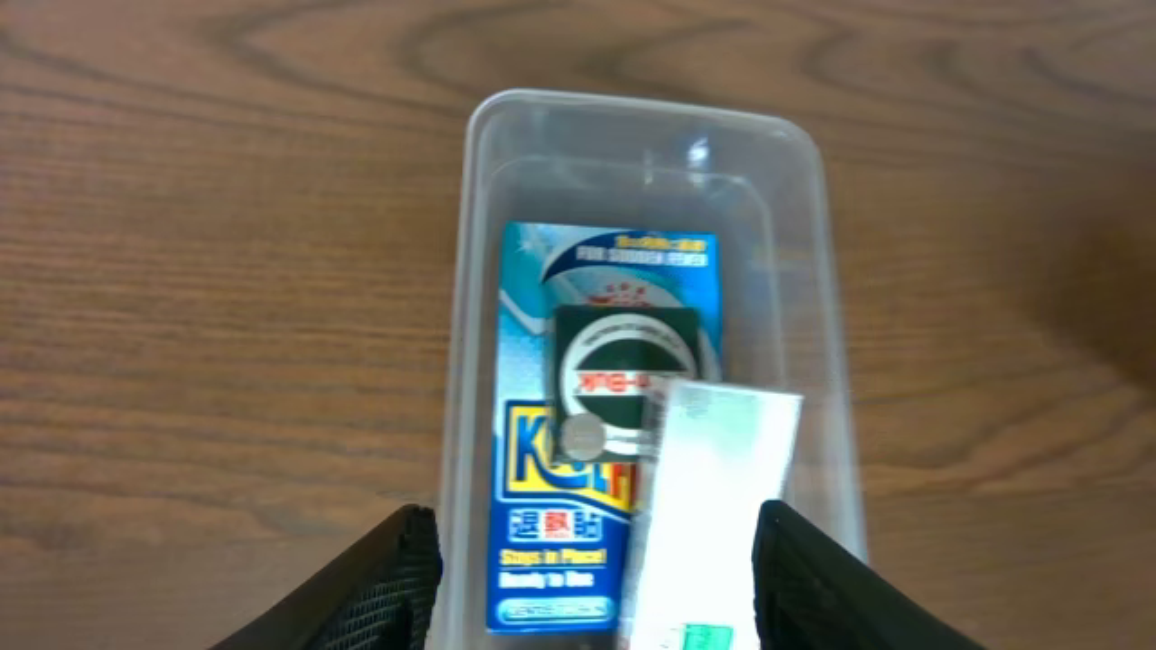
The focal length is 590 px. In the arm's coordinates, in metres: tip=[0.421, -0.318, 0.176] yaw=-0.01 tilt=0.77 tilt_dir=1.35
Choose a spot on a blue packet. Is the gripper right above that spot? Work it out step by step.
Blue packet: pixel (522, 343)
Going straight down, the gripper lands at: (505, 513)
Gap right in the picture ~ 0.003 m
Gap up in the picture ~ 0.068 m
Picture right, in the arm's axes = (cos(yaw), sin(yaw)) = (cos(-0.01), sin(-0.01)) = (1.000, -0.010)
Picture up, in the arm's axes = (-sin(yaw), cos(yaw)) = (0.010, 1.000)
Move = gap right * picture right + gap up * picture up = 0.003 * (1.000, -0.010) + 0.068 * (0.010, 1.000) = (0.004, 0.068) m
Goal = tip + move = (0.421, -0.318) + (0.004, 0.068) = (0.425, -0.250) m
Distance to move = sqrt(0.004**2 + 0.068**2) = 0.068 m
Lined up (within 0.02 m)? 0.068 >= 0.02, so no
